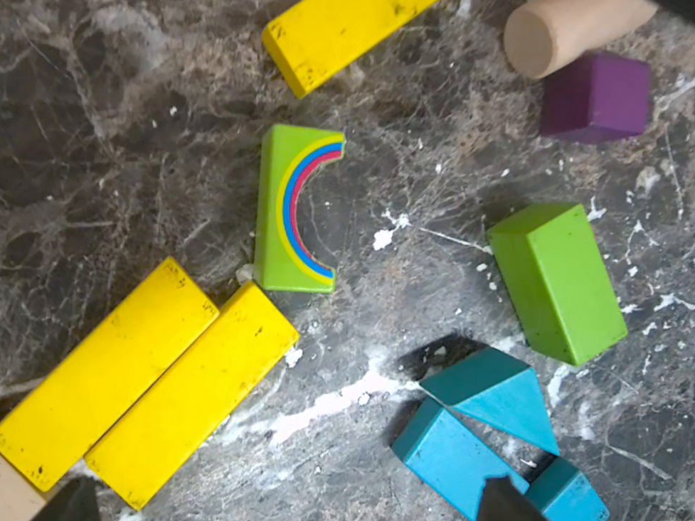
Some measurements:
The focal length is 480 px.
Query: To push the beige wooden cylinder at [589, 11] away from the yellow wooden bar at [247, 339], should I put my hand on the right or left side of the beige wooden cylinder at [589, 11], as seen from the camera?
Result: left
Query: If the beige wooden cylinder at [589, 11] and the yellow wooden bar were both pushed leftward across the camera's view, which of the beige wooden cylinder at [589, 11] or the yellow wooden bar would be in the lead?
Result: the yellow wooden bar
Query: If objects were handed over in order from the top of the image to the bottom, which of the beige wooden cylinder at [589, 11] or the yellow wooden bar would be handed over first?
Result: the beige wooden cylinder
